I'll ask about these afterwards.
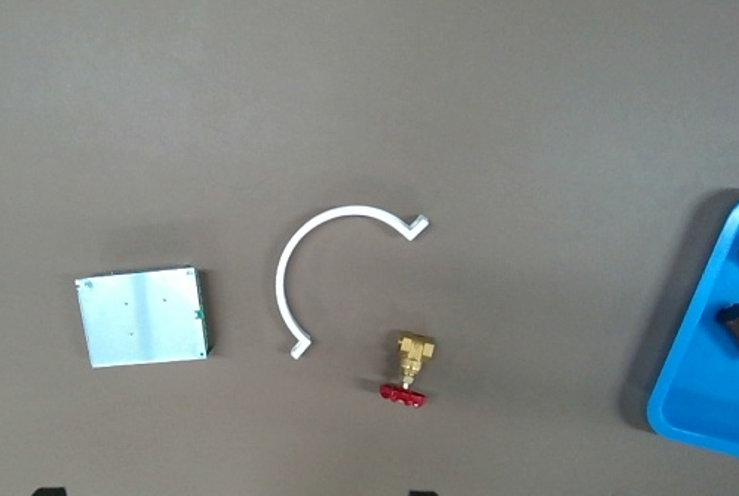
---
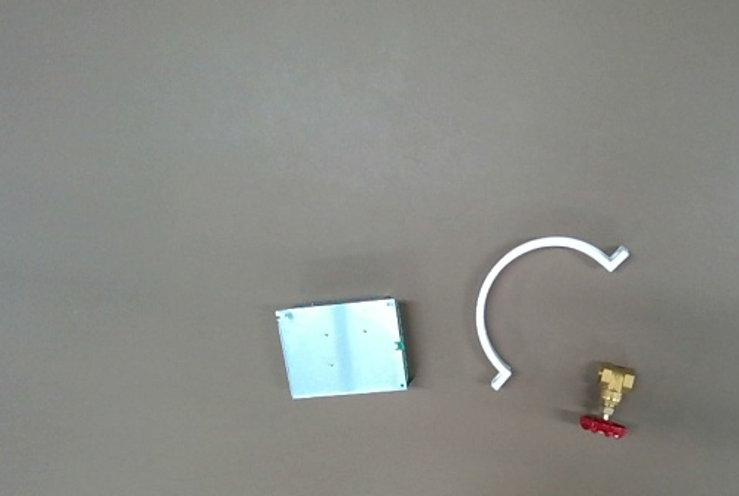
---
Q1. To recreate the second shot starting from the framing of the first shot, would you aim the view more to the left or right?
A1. left

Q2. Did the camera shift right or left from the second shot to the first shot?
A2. right

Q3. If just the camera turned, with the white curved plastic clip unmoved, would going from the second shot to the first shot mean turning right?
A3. yes

